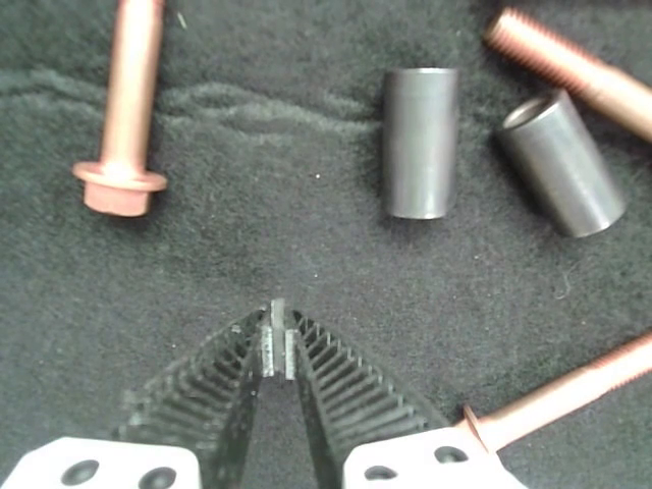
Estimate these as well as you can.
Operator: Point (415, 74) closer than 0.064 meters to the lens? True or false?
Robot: False
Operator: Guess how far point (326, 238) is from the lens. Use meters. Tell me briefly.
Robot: From the viewpoint of this photo, point (326, 238) is 0.119 meters away.
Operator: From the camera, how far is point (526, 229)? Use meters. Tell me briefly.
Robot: The camera sees point (526, 229) at a depth of 0.119 meters.
